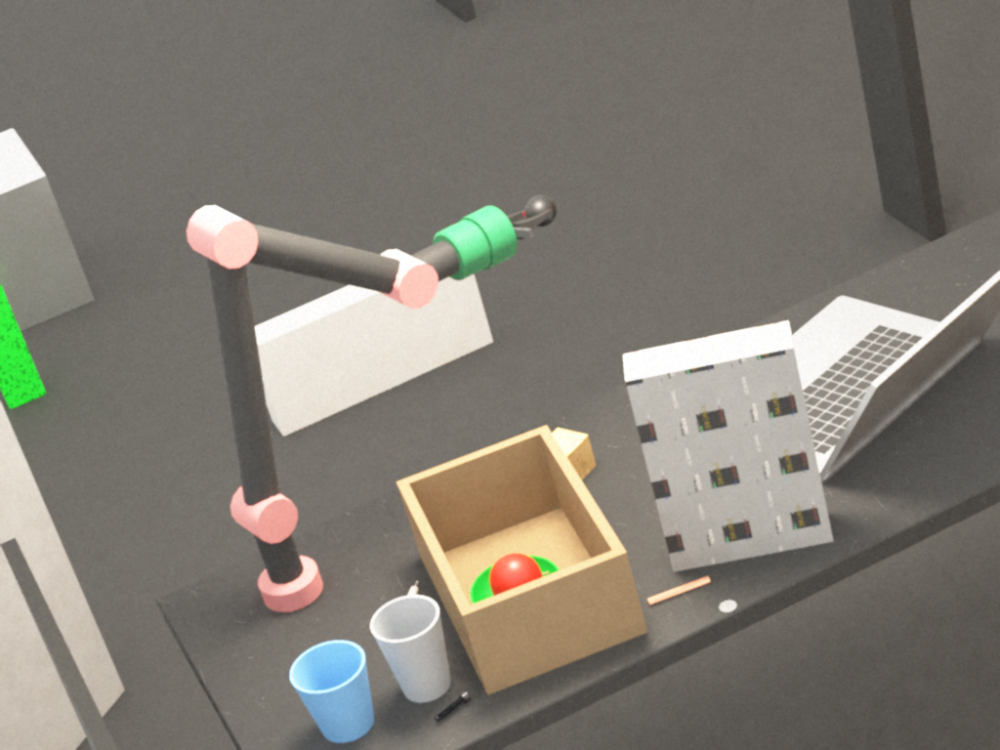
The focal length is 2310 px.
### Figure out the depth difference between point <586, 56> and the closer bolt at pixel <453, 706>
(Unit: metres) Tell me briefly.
Close to 2.83 m.

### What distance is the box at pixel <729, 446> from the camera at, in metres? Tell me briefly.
2.67 m.

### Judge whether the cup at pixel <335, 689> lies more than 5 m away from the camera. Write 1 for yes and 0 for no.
0

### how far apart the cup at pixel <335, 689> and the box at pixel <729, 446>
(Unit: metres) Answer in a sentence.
The distance is about 0.53 m.

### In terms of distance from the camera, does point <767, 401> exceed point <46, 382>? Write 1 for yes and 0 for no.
0

